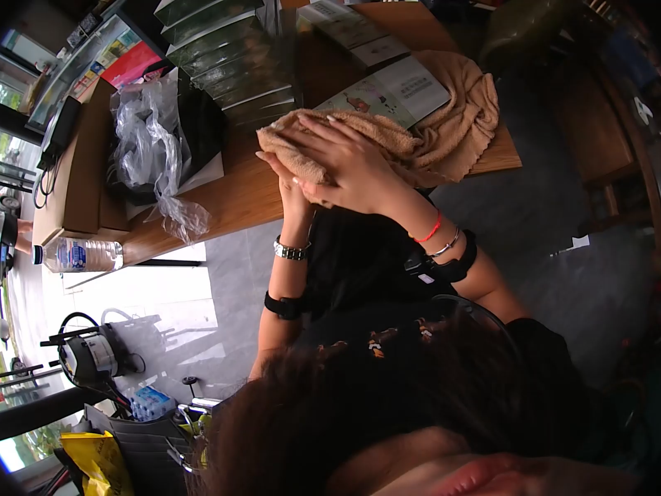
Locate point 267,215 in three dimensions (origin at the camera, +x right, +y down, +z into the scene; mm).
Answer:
(-97, -50, 381)

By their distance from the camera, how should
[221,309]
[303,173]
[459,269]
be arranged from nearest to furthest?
[303,173]
[459,269]
[221,309]

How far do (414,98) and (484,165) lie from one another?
156 mm

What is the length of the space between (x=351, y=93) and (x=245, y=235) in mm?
969

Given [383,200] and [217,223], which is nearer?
[383,200]

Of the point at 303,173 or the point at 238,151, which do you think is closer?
the point at 303,173

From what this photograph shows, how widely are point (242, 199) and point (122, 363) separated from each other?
1.84 meters

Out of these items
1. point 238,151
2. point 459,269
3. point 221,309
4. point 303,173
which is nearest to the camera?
point 303,173

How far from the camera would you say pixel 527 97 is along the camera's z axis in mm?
1109

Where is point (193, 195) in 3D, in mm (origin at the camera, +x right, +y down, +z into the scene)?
(-245, -95, 401)

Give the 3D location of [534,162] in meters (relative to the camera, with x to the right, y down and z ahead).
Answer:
(1.201, -0.506, 1.072)

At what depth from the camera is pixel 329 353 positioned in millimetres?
235

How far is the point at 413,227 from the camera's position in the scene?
0.30 m

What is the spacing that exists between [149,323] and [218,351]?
528 millimetres

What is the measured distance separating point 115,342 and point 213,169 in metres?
1.83

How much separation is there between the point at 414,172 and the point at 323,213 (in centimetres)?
34.7

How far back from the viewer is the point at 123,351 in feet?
4.05

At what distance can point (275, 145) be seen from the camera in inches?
11.18

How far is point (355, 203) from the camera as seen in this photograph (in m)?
0.29

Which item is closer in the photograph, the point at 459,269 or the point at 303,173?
the point at 303,173

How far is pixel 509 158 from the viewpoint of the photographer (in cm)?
33.9

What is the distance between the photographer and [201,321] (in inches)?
45.73

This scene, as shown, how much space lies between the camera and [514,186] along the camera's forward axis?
3.459 feet
